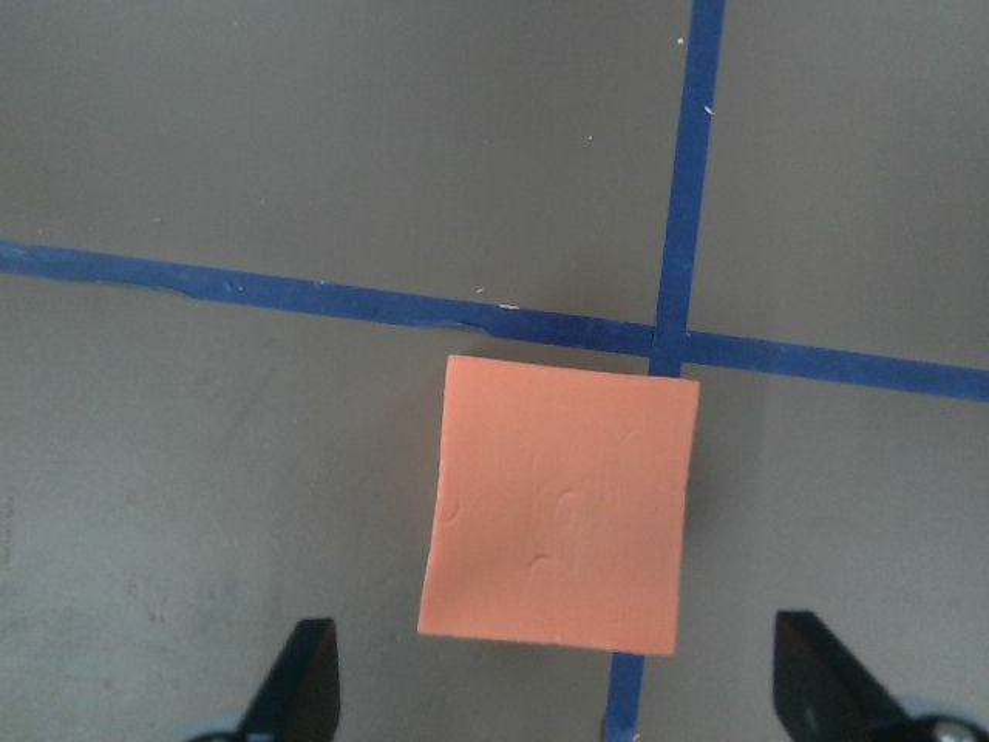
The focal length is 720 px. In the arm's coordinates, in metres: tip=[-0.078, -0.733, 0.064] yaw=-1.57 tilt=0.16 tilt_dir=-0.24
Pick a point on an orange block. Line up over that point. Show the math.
Orange block: at (560, 503)
Going straight down, the gripper lands at: (551, 632)
Error right in the image ~ 0.002 m
Error up in the image ~ 0.029 m
Image right, in the arm's axes = (cos(yaw), sin(yaw)) = (cos(-1.57), sin(-1.57)) = (0.001, -1.000)
Image up, in the arm's axes = (-sin(yaw), cos(yaw)) = (1.000, 0.001)
Move = error right * image right + error up * image up = 0.002 * (0.001, -1.000) + 0.029 * (1.000, 0.001) = (0.029, -0.002) m
New position = tip + move = (-0.078, -0.733) + (0.029, -0.002) = (-0.049, -0.735) m
Distance to move = sqrt(0.029**2 + (-0.002)**2) = 0.029 m
Lined up already (within 0.02 m)? 0.029 >= 0.02, so no
